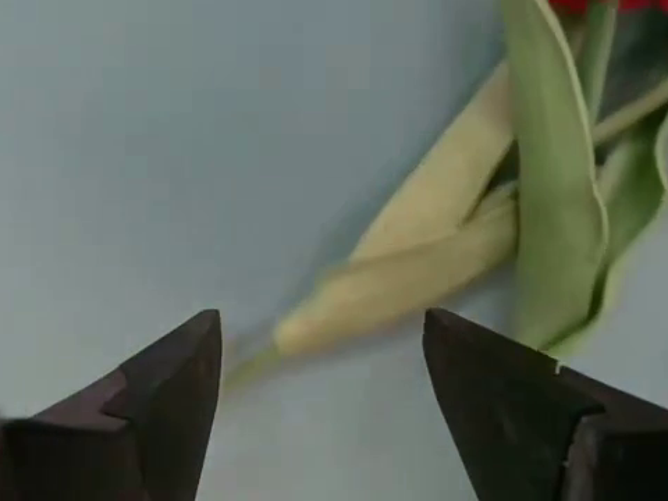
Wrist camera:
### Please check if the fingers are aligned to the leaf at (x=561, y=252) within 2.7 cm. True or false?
False.

